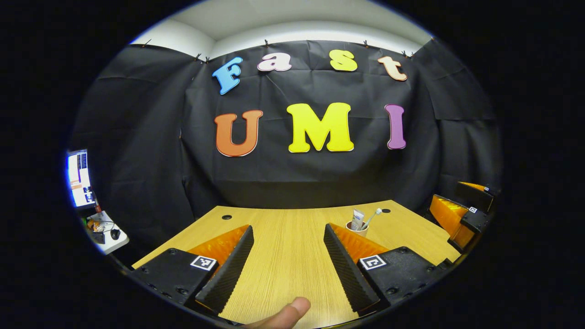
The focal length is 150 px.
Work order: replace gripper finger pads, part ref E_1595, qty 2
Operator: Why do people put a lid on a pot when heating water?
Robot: It keeps the heat and steam in, so the water boils sooner.
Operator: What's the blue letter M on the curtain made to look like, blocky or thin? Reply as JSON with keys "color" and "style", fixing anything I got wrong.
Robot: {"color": "yellow", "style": "blocky"}
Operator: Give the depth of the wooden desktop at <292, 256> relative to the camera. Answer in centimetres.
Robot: Roughly 42.3 centimetres
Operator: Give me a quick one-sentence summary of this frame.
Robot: A fisheye view from a gripper shows a wooden table with a small cup on it, in front of black curtains decorated with colourful letters.
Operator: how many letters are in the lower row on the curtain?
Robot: Three
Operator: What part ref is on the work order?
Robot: E_1595
